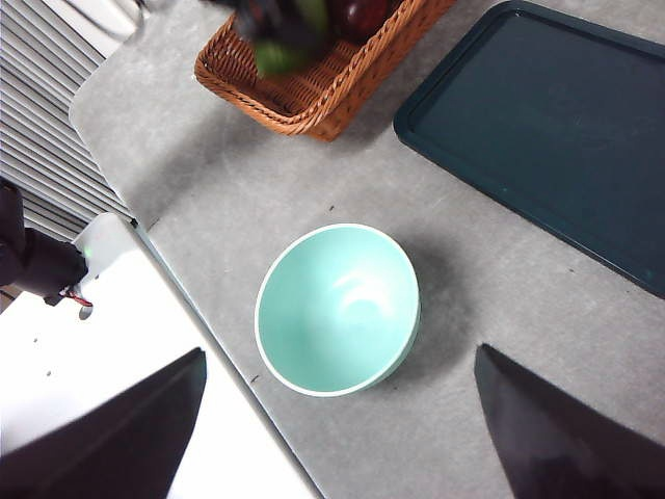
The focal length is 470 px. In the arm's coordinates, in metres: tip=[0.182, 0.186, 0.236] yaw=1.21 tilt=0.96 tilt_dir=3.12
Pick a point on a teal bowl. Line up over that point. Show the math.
Teal bowl: at (338, 312)
Going straight down, the gripper lands at: (485, 449)
Offset right in the picture ~ -0.096 m
Offset up in the picture ~ 0.102 m
Picture right, in the arm's axes = (cos(yaw), sin(yaw)) = (cos(1.21), sin(1.21)) = (0.353, 0.936)
Picture up, in the arm's axes = (-sin(yaw), cos(yaw)) = (-0.936, 0.353)
Move = offset right * picture right + offset up * picture up = -0.096 * (0.353, 0.936) + 0.102 * (-0.936, 0.353) = (-0.129, -0.054) m
Target = tip + move = (0.182, 0.186) + (-0.129, -0.054) = (0.053, 0.132) m
Distance to move = sqrt((-0.129)**2 + (-0.054)**2) = 0.140 m
Lined up already (within 0.02 m)? 0.140 >= 0.02, so no
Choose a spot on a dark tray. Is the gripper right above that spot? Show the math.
Dark tray: at (541, 109)
Going straight down, the gripper lands at: (485, 449)
Offset right in the picture ~ 0.081 m
Offset up in the picture ~ 0.242 m
Picture right, in the arm's axes = (cos(yaw), sin(yaw)) = (cos(1.21), sin(1.21)) = (0.353, 0.936)
Picture up, in the arm's axes = (-sin(yaw), cos(yaw)) = (-0.936, 0.353)
Move = offset right * picture right + offset up * picture up = 0.081 * (0.353, 0.936) + 0.242 * (-0.936, 0.353) = (-0.198, 0.161) m
Target = tip + move = (0.182, 0.186) + (-0.198, 0.161) = (-0.016, 0.347) m
Distance to move = sqrt((-0.198)**2 + 0.161**2) = 0.255 m
Lined up (within 0.02 m)? 0.255 >= 0.02, so no
